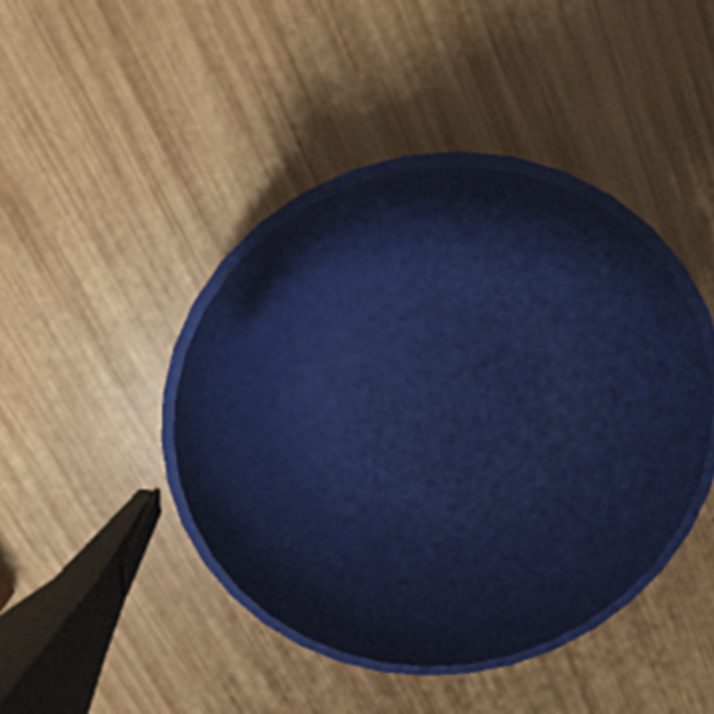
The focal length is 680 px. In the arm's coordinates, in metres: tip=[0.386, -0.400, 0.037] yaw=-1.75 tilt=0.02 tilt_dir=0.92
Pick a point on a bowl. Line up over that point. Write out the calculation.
Bowl: pixel (443, 413)
Where the gripper would land: (399, 389)
Error right in the image ≈ 0.014 m
Error up in the image ≈ -0.008 m
Image right, in the arm's axes = (cos(yaw), sin(yaw)) = (cos(-1.75), sin(-1.75)) = (-0.178, -0.984)
Image up, in the arm's axes = (-sin(yaw), cos(yaw)) = (0.984, -0.178)
Move = error right × image right + error up × image up = 0.014 × (-0.178, -0.984) + (-0.008) × (0.984, -0.178) = (-0.010, -0.012) m
Goal = tip + move = (0.386, -0.400) + (-0.010, -0.012) = (0.376, -0.412) m
Length of the move = √((-0.010)² + (-0.012)²) = 0.016 m
Lined up to begin with (within 0.02 m)? 0.016 < 0.02, so yes
